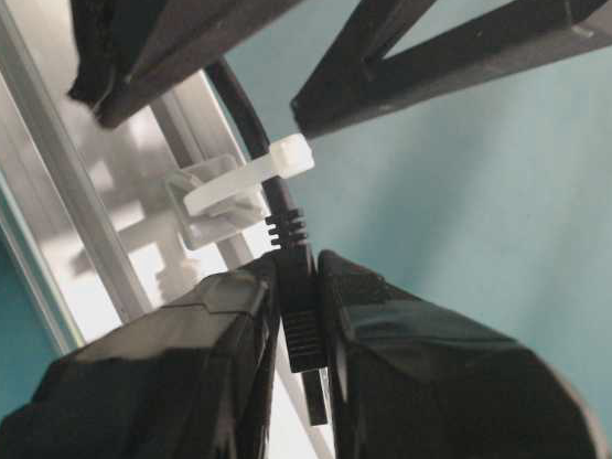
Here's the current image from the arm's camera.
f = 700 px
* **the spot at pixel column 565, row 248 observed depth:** 27 centimetres
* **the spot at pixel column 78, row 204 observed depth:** 16 centimetres
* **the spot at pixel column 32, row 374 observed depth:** 17 centimetres
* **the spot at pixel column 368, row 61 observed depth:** 15 centimetres
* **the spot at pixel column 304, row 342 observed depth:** 15 centimetres
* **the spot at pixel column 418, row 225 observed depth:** 24 centimetres
